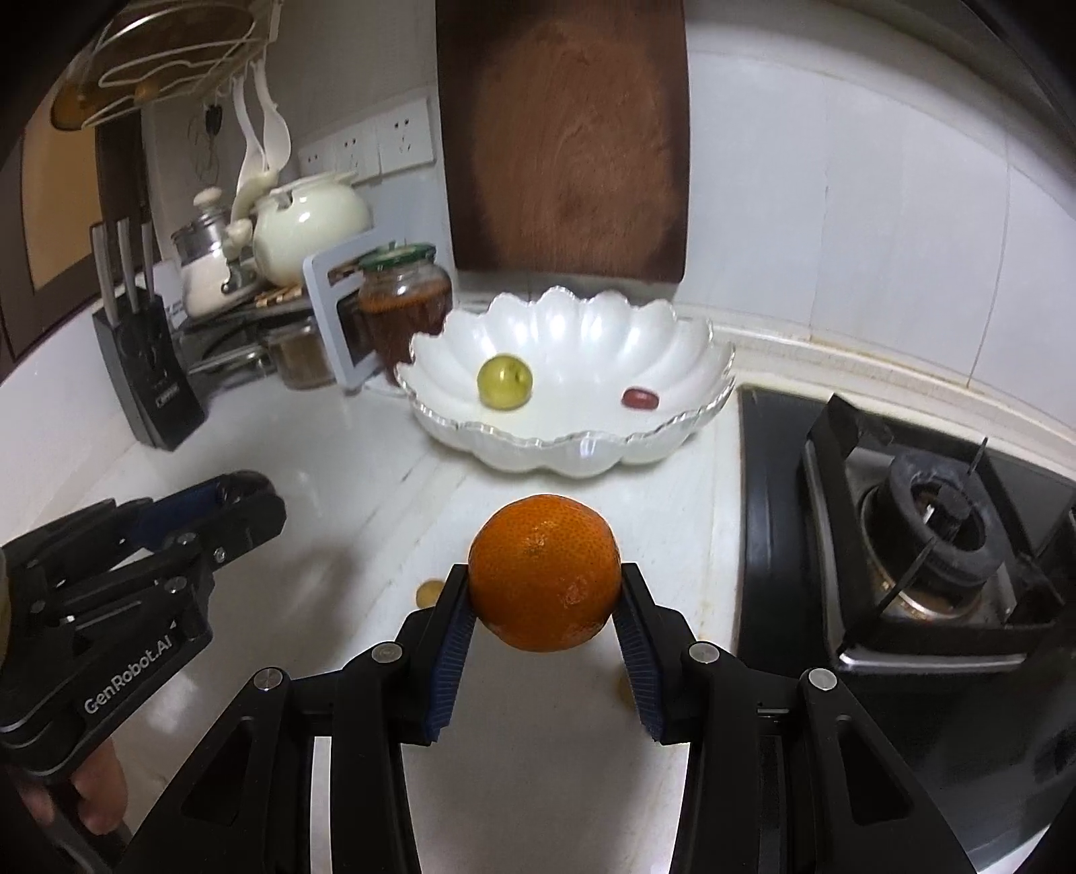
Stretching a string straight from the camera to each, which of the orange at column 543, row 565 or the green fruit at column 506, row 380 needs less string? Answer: the orange
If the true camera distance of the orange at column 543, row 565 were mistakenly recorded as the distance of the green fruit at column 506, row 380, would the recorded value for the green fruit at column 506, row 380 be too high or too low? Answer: too low
